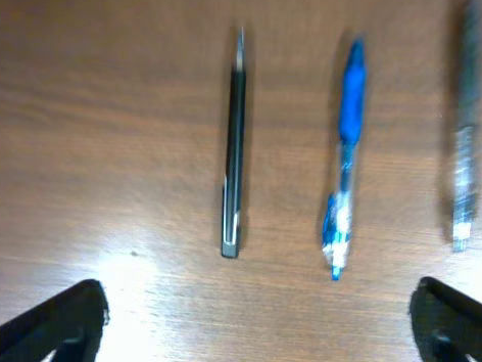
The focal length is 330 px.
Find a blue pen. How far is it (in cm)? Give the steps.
Location: (336, 233)
Edge pixels: (332, 278), (355, 41)
Size in pixels = √((355 - 332)² + (278 - 41)²) = 238 px
Real size ≈ 14.3 cm
Depth = focal length × real size / size in pixels = 330 × 14.3 / 238 = 19.8 cm
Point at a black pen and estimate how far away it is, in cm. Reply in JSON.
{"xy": [232, 202], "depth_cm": 20.9}
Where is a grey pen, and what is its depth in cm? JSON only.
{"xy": [465, 177], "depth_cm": 19.0}
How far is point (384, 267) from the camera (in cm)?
21.3
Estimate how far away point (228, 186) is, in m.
0.206
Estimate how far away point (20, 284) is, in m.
0.245
